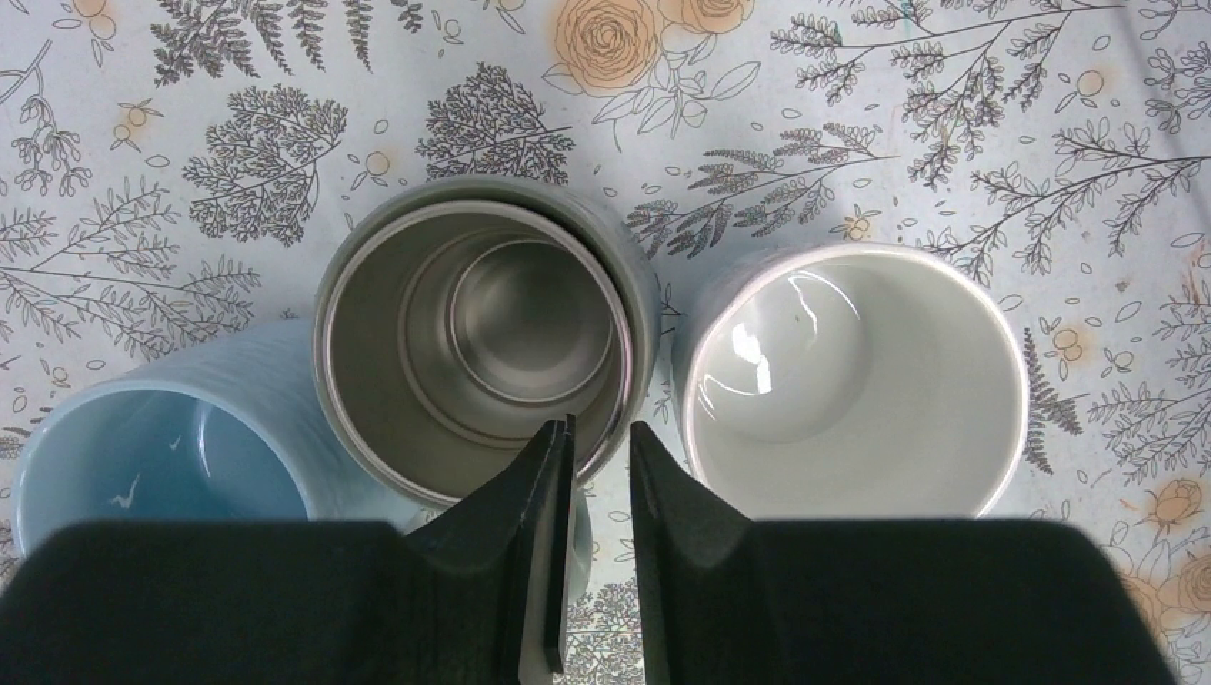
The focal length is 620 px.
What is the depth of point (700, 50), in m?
0.223
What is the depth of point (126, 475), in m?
0.201
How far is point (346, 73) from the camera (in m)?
0.229
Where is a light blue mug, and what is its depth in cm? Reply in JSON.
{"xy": [157, 457], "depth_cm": 21.8}
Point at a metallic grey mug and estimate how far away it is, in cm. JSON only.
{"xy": [477, 306], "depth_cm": 21.8}
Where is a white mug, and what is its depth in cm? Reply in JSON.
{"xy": [857, 387], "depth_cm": 24.0}
